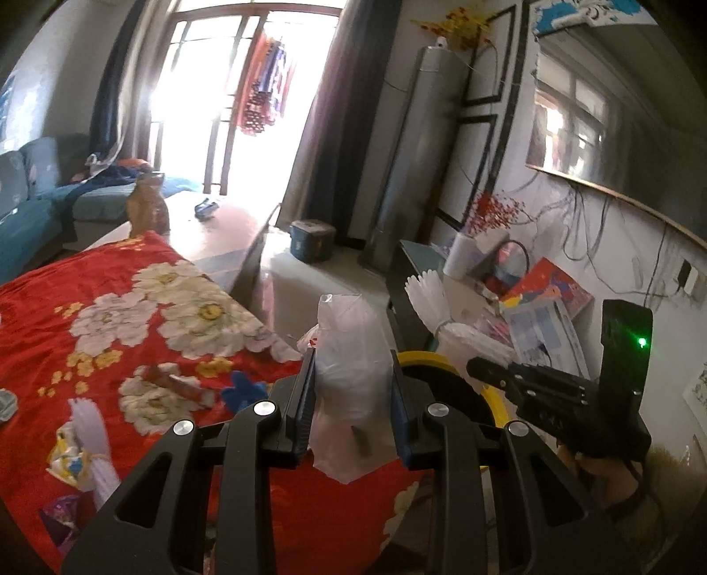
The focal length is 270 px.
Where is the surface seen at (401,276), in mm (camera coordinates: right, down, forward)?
(249, -70, 1331)

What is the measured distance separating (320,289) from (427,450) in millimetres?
1613

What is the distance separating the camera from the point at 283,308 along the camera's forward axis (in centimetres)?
139.8

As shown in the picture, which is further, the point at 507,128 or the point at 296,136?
the point at 296,136

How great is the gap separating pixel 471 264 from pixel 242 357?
1115 mm

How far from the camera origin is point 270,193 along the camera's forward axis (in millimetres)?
2530

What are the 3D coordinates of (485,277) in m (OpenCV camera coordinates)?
(0.618, -0.061, 1.149)

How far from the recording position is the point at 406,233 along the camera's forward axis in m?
1.95

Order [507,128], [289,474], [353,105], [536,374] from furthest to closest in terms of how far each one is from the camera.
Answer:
[353,105]
[507,128]
[289,474]
[536,374]

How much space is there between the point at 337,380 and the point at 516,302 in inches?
39.48

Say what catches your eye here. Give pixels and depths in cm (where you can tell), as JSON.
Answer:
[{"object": "crumpled translucent white plastic bag", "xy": [349, 367], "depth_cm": 9.5}, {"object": "red floral cloth", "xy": [111, 319]}]

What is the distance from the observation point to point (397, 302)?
4.385 feet

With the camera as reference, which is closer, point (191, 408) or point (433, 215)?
point (191, 408)

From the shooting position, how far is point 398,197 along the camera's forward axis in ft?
5.86

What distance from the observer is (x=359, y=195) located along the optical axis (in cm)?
206.8

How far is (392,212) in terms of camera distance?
1.85 metres

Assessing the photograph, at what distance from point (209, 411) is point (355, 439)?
229 mm

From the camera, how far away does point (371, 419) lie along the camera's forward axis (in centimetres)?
9.3
